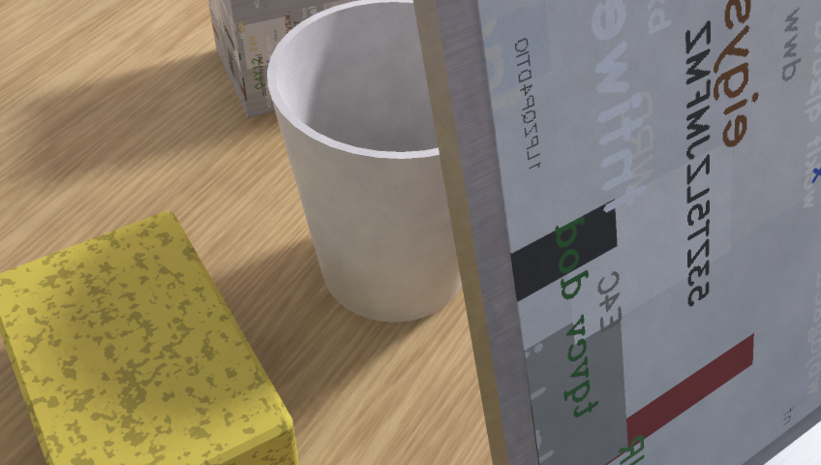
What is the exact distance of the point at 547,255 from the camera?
200 mm

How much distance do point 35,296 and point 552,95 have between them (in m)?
0.206

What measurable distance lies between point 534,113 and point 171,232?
0.603 feet

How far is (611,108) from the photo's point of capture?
194 millimetres

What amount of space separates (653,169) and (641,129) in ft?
0.040

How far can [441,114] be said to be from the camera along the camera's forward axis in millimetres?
175

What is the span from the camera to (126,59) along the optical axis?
0.459 m

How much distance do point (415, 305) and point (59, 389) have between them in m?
0.132

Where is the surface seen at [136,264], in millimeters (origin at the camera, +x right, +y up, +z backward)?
(-99, -12, -313)

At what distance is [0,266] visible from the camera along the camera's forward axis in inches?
14.30

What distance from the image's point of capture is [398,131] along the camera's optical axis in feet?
1.175

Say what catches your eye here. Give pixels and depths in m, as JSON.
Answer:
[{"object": "cup", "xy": [362, 191], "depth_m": 0.281}]

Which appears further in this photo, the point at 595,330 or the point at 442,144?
the point at 595,330

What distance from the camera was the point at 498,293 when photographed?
196 mm

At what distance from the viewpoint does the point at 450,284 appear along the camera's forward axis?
0.342 m

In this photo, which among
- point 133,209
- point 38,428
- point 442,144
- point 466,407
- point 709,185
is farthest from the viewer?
point 133,209

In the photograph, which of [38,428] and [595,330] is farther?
[38,428]

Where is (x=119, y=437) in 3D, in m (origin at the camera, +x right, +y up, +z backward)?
(-0.089, -0.063, -0.267)
